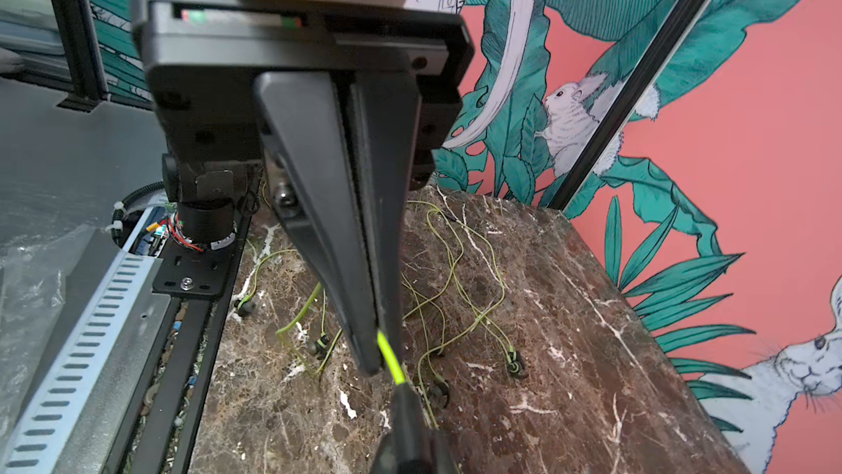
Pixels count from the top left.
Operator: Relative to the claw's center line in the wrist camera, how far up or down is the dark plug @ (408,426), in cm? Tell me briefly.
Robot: It's 1.6 cm up.
